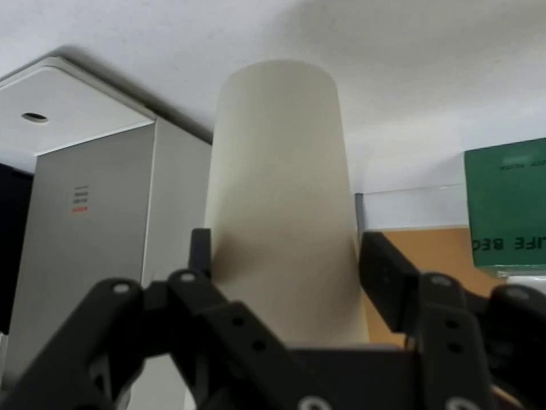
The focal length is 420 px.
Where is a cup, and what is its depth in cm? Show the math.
Position in the image: (281, 171)
Edges: (206, 214), (353, 198)
Apparent size = √((353 - 206)² + (214 - 198)²) = 148 px
Real size ≈ 6.1 cm
Distance from the camera = focal length × real size / apparent size = 420 × 6.1 / 148 = 17.3 cm
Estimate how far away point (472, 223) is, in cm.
40.1
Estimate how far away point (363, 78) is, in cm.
30.4
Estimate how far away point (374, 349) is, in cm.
9.7
